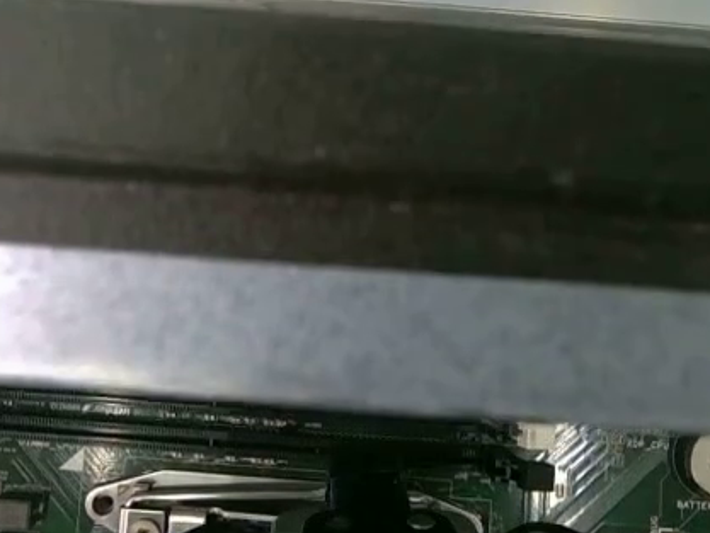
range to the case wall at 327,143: 3 cm
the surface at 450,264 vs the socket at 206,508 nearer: the surface at 450,264
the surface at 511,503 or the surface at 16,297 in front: the surface at 16,297
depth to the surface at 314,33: 3 cm
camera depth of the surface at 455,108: 3 cm
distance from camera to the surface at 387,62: 3 cm
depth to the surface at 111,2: 3 cm
